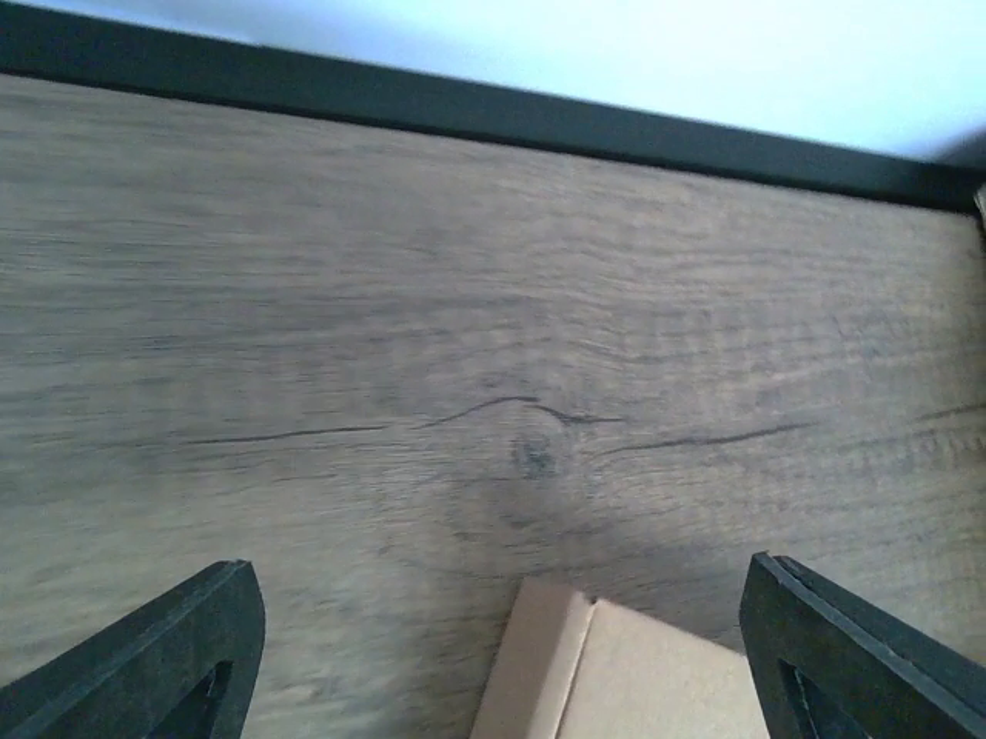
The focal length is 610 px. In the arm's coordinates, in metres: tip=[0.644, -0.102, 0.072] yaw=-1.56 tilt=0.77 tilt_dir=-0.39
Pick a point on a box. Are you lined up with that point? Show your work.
Box: pixel (587, 668)
Going straight down, the gripper lands at: (423, 574)
Offset right in the image: about 0.027 m
Offset up in the image: about -0.018 m
Image right, in the arm's axes = (cos(yaw), sin(yaw)) = (cos(-1.56), sin(-1.56)) = (0.011, -1.000)
Image up, in the arm's axes = (-sin(yaw), cos(yaw)) = (1.000, 0.011)
Move = offset right * image right + offset up * image up = 0.027 * (0.011, -1.000) + (-0.018) * (1.000, 0.011) = (-0.018, -0.027) m
Target = tip + move = (0.644, -0.102) + (-0.018, -0.027) = (0.626, -0.129) m
Distance to move = sqrt((-0.018)^2 + (-0.027)^2) = 0.032 m
Lined up (within 0.02 m)? 0.032 >= 0.02, so no
